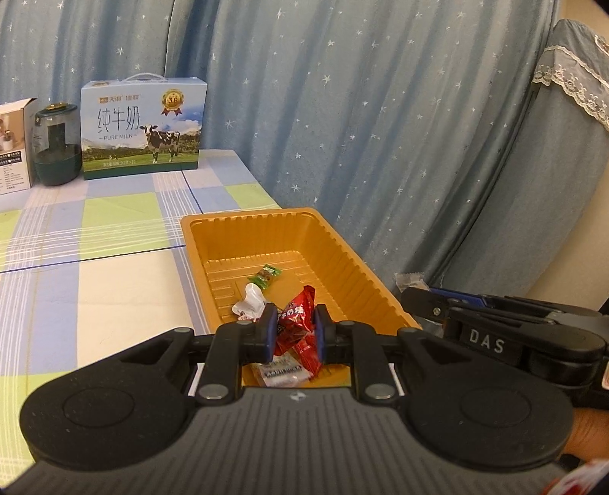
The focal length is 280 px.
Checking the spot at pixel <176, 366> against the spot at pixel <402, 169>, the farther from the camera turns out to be the spot at pixel <402, 169>.
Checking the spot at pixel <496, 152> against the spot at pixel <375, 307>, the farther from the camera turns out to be the spot at pixel <496, 152>.
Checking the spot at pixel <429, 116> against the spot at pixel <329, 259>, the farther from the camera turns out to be the spot at pixel <429, 116>.
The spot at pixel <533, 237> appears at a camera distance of 76 cm.
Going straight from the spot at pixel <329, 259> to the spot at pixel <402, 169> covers 74 cm.
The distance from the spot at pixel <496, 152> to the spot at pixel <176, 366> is 127 cm.
